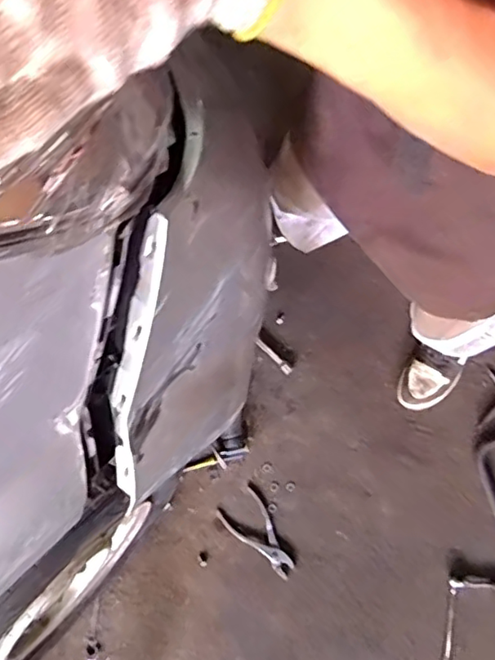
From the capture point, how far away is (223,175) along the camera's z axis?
42.3cm

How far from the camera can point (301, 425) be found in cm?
133.3

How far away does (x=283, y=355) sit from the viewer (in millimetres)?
1368

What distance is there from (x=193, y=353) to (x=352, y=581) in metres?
0.94

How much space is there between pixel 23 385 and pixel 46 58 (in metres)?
0.21

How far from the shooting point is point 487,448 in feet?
4.26

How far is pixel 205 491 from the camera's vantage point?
1.32m

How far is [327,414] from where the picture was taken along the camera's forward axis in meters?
1.34

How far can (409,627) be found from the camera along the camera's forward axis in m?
1.21

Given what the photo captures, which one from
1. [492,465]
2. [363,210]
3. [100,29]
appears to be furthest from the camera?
[492,465]

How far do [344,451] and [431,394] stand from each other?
23.2 cm

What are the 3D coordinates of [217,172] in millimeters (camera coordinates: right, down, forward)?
(-21, -110, 416)

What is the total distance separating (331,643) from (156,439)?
931 mm

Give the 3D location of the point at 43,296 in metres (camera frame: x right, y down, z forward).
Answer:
(-0.114, -0.018, 0.326)

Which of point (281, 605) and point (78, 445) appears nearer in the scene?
point (78, 445)

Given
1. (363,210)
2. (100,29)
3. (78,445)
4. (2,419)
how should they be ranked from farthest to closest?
(363,210)
(78,445)
(2,419)
(100,29)

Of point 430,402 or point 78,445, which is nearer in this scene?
point 78,445

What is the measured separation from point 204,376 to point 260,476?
2.645 ft

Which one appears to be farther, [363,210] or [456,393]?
[456,393]

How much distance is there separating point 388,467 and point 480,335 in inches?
14.35

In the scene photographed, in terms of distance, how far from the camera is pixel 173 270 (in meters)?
0.40

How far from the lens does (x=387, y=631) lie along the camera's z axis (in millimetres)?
1206

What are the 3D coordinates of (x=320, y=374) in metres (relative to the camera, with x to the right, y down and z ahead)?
(0.170, 0.104, 1.359)
